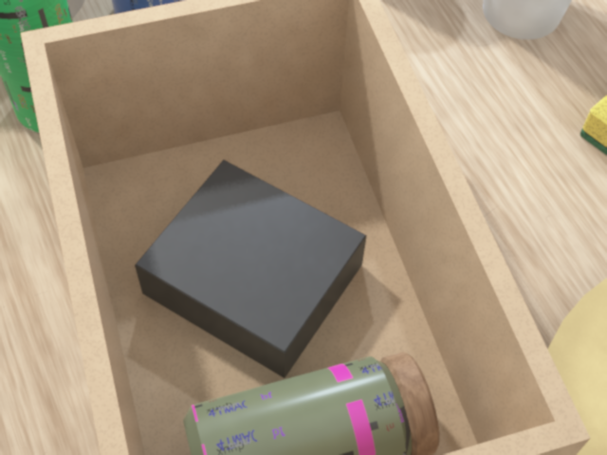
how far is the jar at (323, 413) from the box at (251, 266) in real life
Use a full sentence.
A straight line from the box at (251, 266) to the jar at (323, 413) would be 10.7cm long.
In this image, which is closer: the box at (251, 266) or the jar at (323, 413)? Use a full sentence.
Of the box at (251, 266) and the jar at (323, 413), the camera is closer to the jar.
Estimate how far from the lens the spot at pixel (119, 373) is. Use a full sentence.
Looking through the camera, the spot at pixel (119, 373) is about 44.5cm away.
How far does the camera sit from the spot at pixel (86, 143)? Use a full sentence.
The photo places the spot at pixel (86, 143) at a depth of 57.9cm.
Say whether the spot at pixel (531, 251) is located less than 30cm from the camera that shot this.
nope
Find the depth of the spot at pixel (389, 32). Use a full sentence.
From the lens, the spot at pixel (389, 32) is about 50.9cm away.
